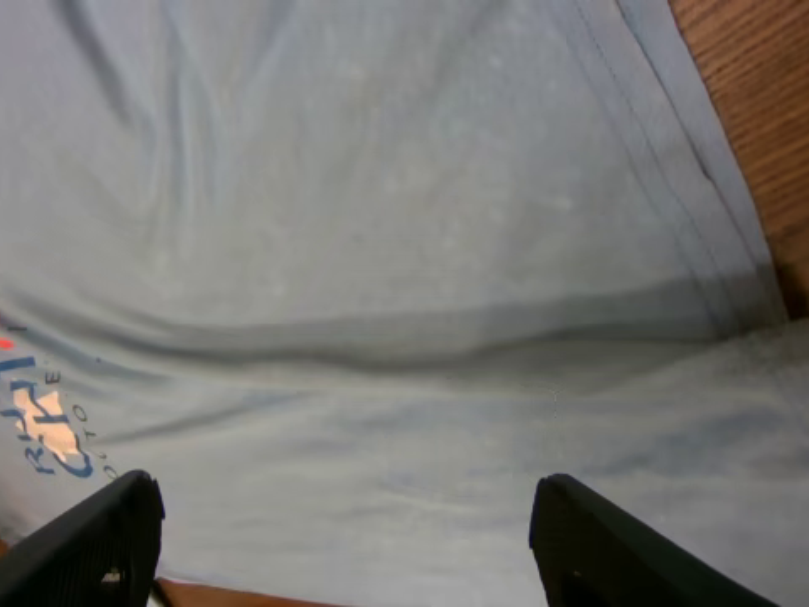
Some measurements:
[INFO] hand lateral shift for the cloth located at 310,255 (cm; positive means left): +1.7
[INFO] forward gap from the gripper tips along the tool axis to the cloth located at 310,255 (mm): 159
